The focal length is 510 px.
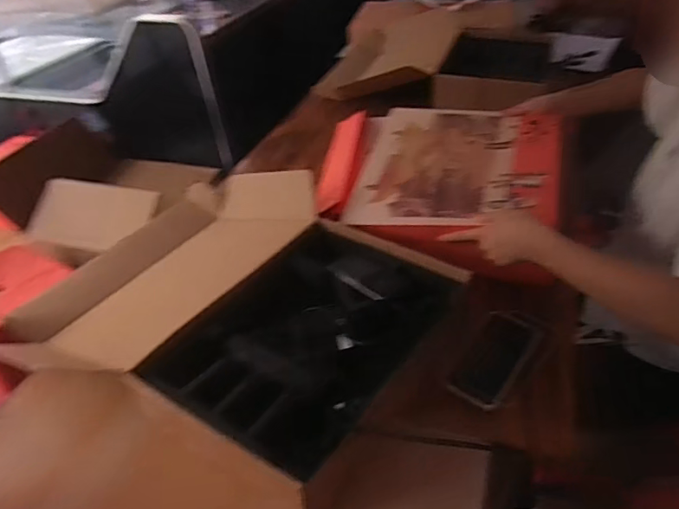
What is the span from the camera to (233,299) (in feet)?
2.277

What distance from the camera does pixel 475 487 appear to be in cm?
51.1

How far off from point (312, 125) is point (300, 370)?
2.629ft

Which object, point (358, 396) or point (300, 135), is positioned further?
point (300, 135)

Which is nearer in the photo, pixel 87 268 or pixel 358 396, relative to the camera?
pixel 358 396

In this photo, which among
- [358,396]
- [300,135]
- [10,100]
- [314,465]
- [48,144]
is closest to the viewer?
[314,465]

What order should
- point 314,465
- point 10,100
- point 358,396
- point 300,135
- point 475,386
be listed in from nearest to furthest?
point 314,465
point 358,396
point 475,386
point 300,135
point 10,100

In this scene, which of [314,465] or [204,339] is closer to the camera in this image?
[314,465]

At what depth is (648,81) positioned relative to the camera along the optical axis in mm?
851

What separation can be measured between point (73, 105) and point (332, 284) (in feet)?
5.440

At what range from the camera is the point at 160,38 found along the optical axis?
222.3 centimetres

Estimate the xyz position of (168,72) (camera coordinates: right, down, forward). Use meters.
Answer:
(-0.723, -0.776, 2.300)

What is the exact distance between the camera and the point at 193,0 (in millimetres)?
1639

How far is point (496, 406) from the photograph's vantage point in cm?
61.1

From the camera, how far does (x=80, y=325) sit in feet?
2.657

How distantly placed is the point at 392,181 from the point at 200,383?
0.465m

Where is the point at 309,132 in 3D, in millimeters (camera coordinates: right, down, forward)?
(-68, -289, 1247)

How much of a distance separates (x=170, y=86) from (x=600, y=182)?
71.10 inches

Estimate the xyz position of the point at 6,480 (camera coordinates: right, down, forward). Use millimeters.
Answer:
(-375, 258, 597)

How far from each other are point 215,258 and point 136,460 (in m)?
0.386

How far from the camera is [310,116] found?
1.307 m

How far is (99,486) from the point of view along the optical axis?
22.80 inches

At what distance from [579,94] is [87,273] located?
3.032 ft
